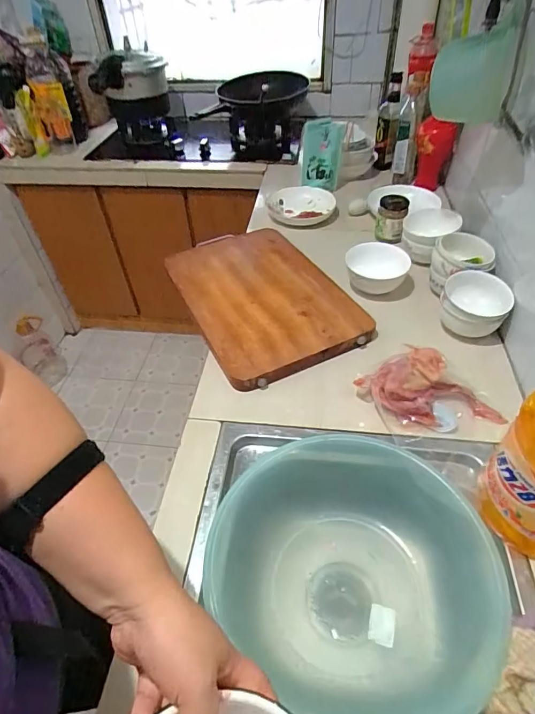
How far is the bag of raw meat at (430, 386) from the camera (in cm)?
64.1
